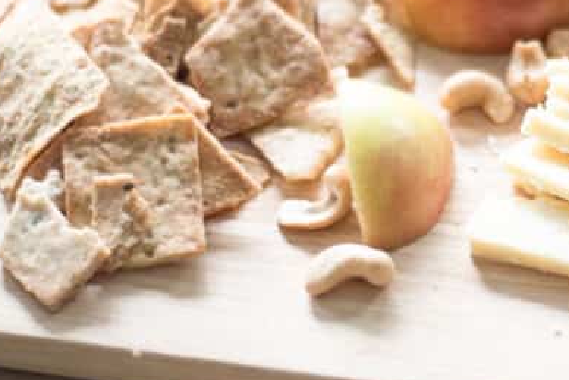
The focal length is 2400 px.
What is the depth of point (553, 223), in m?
0.701
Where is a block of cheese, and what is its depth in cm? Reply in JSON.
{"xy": [568, 244], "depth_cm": 69.5}
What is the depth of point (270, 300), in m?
0.696
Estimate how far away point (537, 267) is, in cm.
69.7
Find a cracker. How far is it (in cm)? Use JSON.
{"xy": [21, 94], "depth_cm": 73.2}
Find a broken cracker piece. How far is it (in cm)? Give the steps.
Location: (47, 248)
Endpoints: (16, 194), (75, 295)
Size in pixels = √((75 − 16)² + (295 − 194)²) = 117 px
Real size ≈ 3.4 cm
Distance = focal length × real size / size in pixels = 2400 × 3.4 / 117 = 69.7 cm
